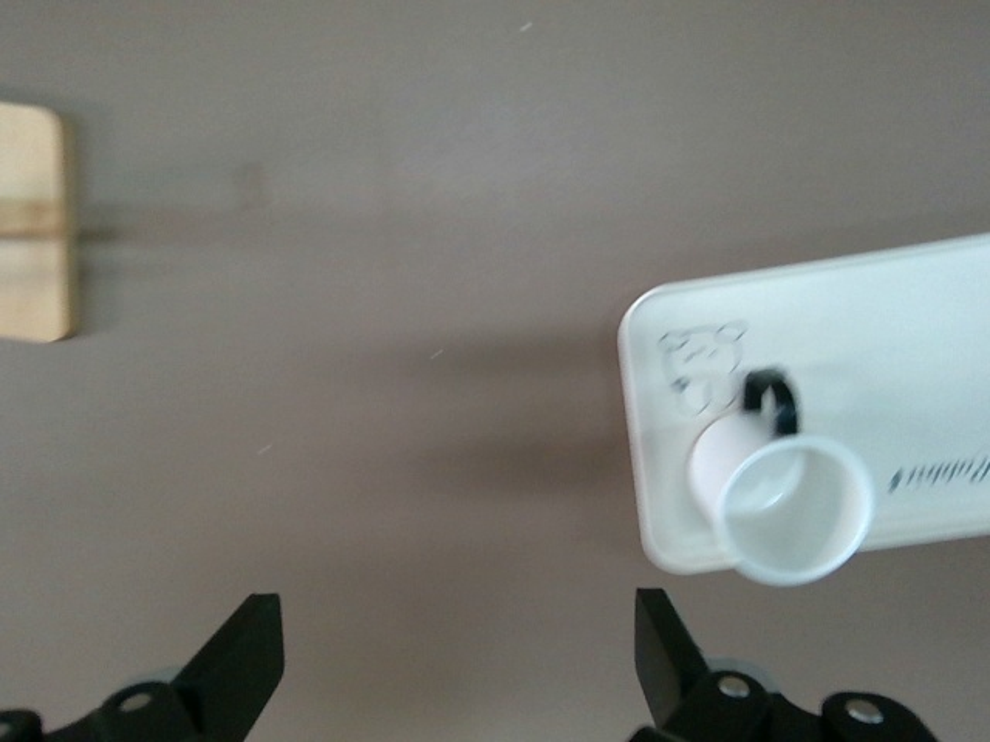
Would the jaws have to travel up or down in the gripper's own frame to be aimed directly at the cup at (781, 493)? It's down.
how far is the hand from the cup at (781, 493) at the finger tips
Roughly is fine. 364 mm away.
